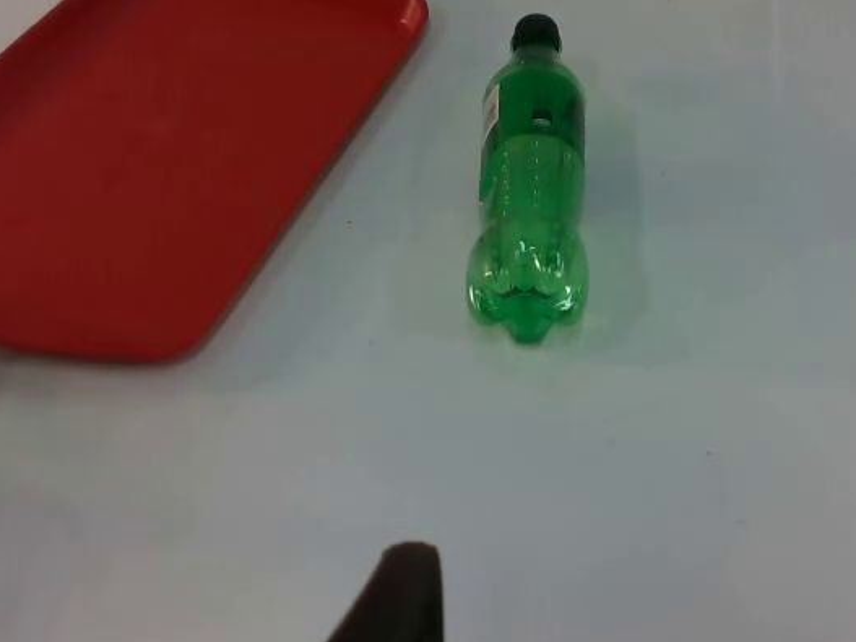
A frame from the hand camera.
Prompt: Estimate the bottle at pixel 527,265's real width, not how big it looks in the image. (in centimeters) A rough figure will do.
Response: Roughly 6 cm.

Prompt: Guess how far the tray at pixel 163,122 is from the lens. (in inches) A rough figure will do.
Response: Around 25 in.

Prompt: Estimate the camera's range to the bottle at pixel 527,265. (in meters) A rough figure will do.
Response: Close to 0.47 m.

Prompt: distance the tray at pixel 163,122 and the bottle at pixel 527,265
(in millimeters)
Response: approx 294 mm

